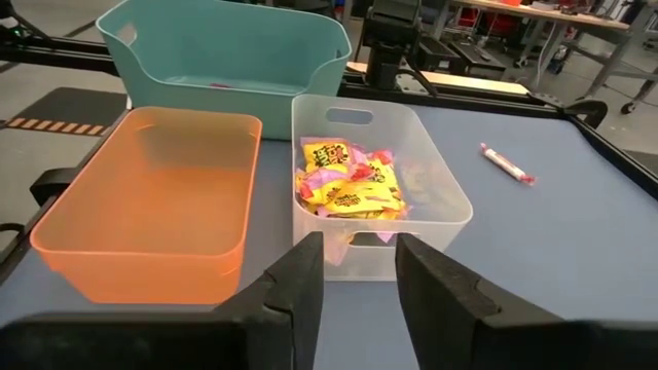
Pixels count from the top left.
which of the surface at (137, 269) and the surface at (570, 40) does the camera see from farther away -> surface at (570, 40)
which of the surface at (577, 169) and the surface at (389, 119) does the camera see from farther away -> surface at (577, 169)
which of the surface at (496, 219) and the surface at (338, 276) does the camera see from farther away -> surface at (496, 219)
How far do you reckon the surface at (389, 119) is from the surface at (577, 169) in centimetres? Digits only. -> 32.5
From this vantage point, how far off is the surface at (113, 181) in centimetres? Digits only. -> 28.8
